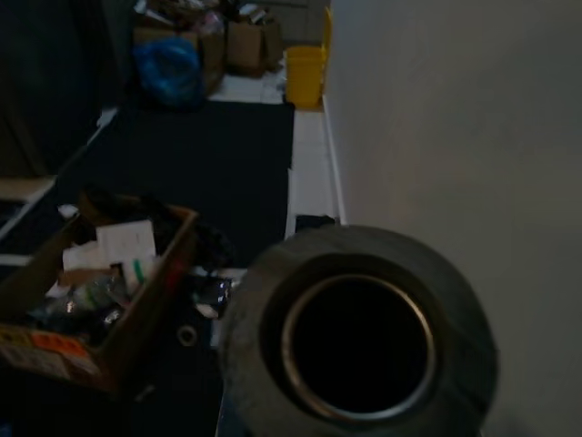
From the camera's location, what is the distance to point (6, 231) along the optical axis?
3.389 ft

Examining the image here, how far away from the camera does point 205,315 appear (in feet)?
2.80

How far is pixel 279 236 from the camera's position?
107.9 cm

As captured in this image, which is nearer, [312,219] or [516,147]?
[516,147]

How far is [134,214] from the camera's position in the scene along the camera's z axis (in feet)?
2.85

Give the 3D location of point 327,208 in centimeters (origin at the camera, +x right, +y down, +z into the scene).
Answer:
(11.9, -2.5, 119.2)

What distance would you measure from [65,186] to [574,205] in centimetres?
132.9

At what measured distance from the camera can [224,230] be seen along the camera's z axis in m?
1.08

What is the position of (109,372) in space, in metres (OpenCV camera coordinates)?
(-0.325, 0.281, 0.657)

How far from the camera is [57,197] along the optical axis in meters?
1.16

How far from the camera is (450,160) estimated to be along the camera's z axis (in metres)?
0.49

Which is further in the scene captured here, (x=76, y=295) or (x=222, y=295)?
(x=222, y=295)

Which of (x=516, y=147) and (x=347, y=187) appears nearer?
(x=516, y=147)

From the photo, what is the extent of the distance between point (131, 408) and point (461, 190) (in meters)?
0.69

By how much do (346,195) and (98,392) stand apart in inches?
30.15

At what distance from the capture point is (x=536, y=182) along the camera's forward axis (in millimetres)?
331

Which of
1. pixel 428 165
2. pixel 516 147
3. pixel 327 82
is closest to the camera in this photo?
pixel 516 147

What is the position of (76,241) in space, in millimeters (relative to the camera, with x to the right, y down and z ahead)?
(-504, 61, 865)

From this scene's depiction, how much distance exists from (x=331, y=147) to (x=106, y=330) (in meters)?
0.95

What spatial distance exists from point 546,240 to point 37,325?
84.7cm

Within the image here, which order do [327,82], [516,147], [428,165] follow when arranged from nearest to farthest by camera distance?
1. [516,147]
2. [428,165]
3. [327,82]

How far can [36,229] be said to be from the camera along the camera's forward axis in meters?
1.05

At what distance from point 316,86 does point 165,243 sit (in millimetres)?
1147
